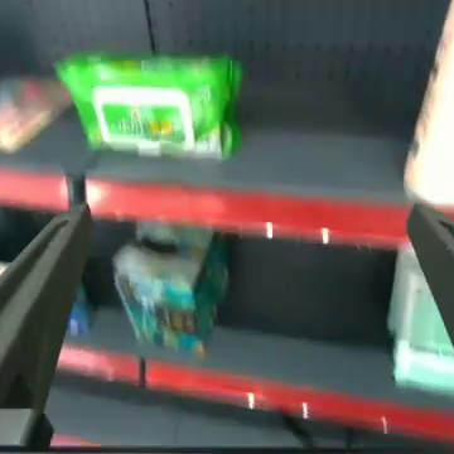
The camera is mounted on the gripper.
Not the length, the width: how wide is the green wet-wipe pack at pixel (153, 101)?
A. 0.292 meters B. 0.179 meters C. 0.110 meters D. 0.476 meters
C
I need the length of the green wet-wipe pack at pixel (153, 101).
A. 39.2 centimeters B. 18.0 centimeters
B
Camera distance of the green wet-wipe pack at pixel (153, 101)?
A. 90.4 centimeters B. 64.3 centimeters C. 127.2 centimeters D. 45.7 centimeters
D
